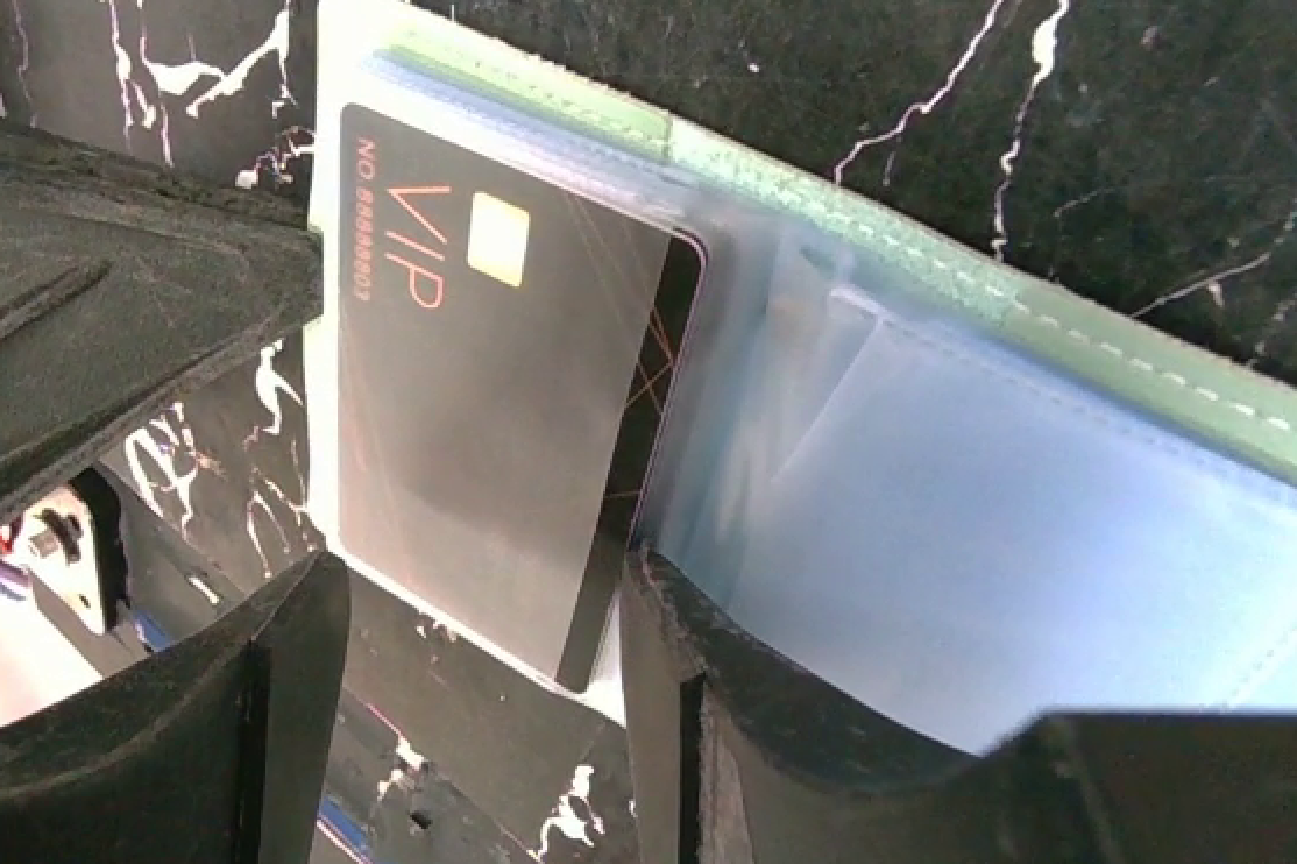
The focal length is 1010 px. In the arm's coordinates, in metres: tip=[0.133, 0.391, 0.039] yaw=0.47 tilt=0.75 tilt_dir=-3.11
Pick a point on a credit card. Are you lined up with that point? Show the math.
Credit card: pixel (497, 397)
Going straight down, the gripper lands at: (526, 535)
Error right in the image ≈ -0.005 m
Error up in the image ≈ 0.024 m
Image right, in the arm's axes = (cos(yaw), sin(yaw)) = (cos(0.47), sin(0.47)) = (0.892, 0.453)
Image up, in the arm's axes = (-sin(yaw), cos(yaw)) = (-0.453, 0.892)
Move = error right × image right + error up × image up = -0.005 × (0.892, 0.453) + 0.024 × (-0.453, 0.892) = (-0.015, 0.019) m
New position = tip + move = (0.133, 0.391) + (-0.015, 0.019) = (0.118, 0.410) m
Length of the move = √((-0.015)² + 0.019²) = 0.024 m
Lined up (within 0.02 m)? 0.024 ≥ 0.02, so no
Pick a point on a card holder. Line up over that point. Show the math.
Card holder: pixel (1032, 560)
Going straight down, the gripper lands at: (526, 535)
Error right in the image ≈ 0.068 m
Error up in the image ≈ 0.025 m (as if seen from straight overhead; perspective puts the point's pixel below the landing spot)
Image right, in the arm's axes = (cos(yaw), sin(yaw)) = (cos(0.47), sin(0.47)) = (0.892, 0.453)
Image up, in the arm's axes = (-sin(yaw), cos(yaw)) = (-0.453, 0.892)
Move = error right × image right + error up × image up = 0.068 × (0.892, 0.453) + 0.025 × (-0.453, 0.892) = (0.049, 0.053) m
New position = tip + move = (0.133, 0.391) + (0.049, 0.053) = (0.182, 0.444) m
Length of the move = √(0.049² + 0.053²) = 0.072 m
Lined up already (within 0.02 m)? 0.072 ≥ 0.02, so no
